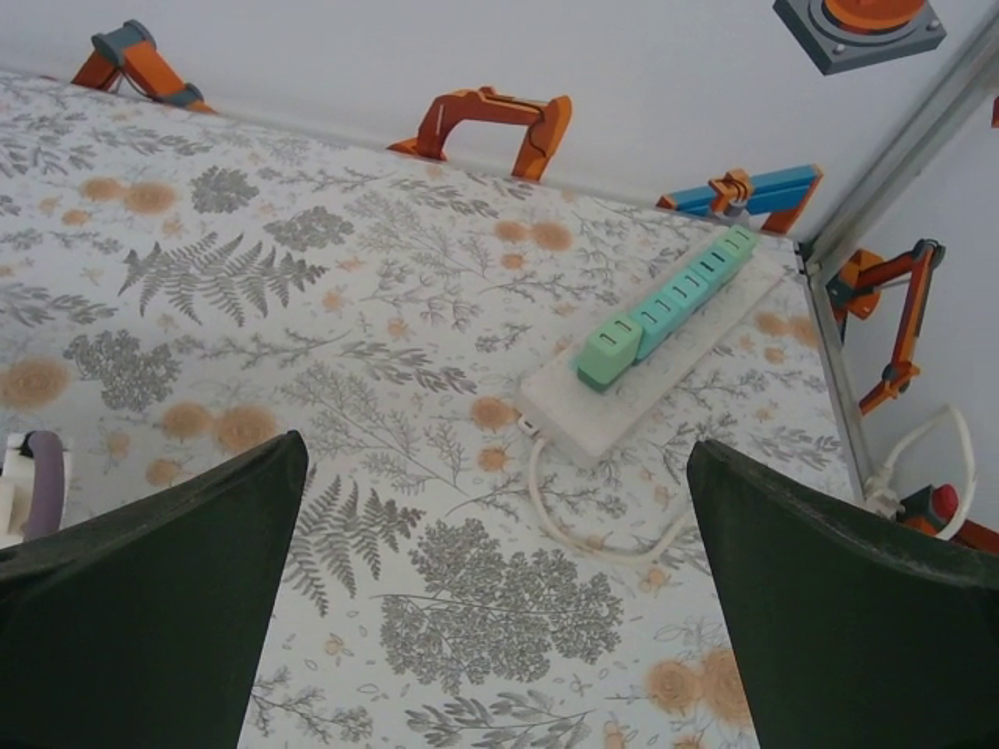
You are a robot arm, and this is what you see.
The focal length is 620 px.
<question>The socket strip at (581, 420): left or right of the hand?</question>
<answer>I'm going with right.</answer>
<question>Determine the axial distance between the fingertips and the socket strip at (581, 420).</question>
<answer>About 180 mm along the axis.</answer>
